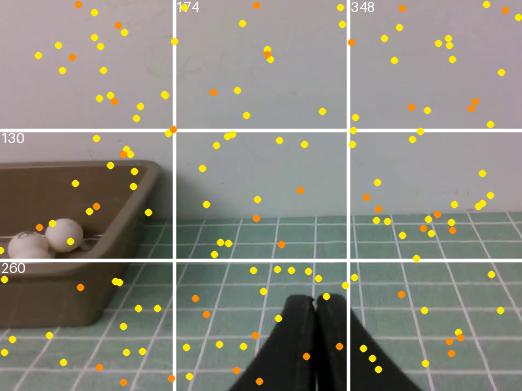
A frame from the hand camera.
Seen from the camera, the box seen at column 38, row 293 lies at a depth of 44.8 cm.
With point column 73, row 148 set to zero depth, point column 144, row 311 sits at -13.2 cm.
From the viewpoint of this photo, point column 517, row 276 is 48.9 cm away.
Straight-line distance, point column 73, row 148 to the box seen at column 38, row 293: 23.0 cm.
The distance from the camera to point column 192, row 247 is 59.3 cm.
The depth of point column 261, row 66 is 55.2 cm.
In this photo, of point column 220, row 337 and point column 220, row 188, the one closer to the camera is point column 220, row 337.
